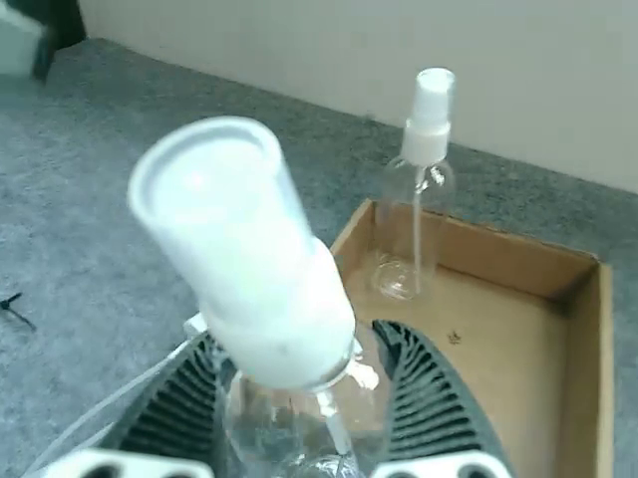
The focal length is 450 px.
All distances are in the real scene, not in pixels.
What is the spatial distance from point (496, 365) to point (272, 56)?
0.406m

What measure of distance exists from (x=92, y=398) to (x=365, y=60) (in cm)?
37.6

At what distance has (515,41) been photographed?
0.373m

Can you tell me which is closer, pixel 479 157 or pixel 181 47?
pixel 479 157

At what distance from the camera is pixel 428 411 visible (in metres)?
0.088

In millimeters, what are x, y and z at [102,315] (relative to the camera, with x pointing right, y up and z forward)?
(-142, -47, 280)

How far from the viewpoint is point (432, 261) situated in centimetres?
27.6

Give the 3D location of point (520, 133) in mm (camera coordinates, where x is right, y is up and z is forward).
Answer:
(175, 97, 414)

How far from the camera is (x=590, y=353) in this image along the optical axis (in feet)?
0.757

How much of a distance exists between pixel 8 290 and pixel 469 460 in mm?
321

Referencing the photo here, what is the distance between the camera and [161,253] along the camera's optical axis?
323mm

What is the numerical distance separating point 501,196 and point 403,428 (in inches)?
13.05

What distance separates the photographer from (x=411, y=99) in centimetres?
44.9

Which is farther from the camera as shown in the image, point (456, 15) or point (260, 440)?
point (456, 15)

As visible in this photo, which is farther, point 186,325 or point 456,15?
point 456,15

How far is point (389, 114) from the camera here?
47.0 cm

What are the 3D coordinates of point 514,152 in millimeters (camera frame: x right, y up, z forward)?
(175, 82, 426)

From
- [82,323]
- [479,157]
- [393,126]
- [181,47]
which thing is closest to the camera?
[82,323]

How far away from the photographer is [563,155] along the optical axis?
1.329ft

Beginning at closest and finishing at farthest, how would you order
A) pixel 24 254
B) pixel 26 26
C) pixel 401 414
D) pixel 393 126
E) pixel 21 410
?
pixel 401 414 < pixel 26 26 < pixel 21 410 < pixel 24 254 < pixel 393 126

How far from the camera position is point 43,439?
0.223m

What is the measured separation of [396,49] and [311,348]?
0.402 metres

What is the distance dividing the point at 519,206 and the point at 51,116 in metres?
0.474
